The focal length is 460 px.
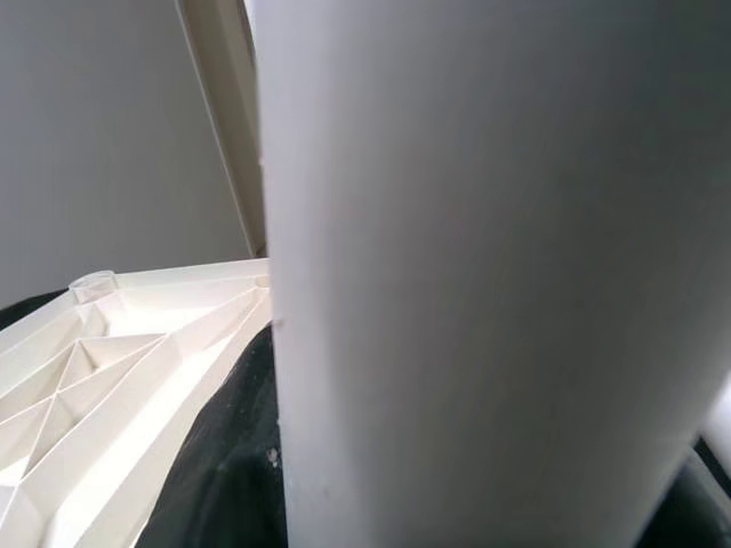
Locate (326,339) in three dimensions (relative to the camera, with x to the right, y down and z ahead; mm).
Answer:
(-5, 9, 60)

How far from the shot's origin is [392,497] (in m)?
0.063

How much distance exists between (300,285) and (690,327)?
0.047m

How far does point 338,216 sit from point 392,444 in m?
0.030

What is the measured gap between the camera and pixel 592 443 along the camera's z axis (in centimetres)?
5.8

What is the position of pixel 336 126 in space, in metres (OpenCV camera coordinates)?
(-0.003, -0.016, 0.052)

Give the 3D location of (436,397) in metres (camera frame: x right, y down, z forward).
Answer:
(0.009, 0.016, 0.058)

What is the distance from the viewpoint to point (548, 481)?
60 mm

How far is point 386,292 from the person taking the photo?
55mm

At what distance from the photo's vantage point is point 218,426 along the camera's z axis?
65 millimetres

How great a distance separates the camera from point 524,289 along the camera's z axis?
0.170 ft

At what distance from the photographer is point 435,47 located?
47 mm

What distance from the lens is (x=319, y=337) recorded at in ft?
0.197

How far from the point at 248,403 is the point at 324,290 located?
2.3 cm

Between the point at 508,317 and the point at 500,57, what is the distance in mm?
28

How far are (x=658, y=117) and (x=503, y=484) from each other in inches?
1.86

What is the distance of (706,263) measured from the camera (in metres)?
0.050

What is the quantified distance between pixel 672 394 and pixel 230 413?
5.8cm
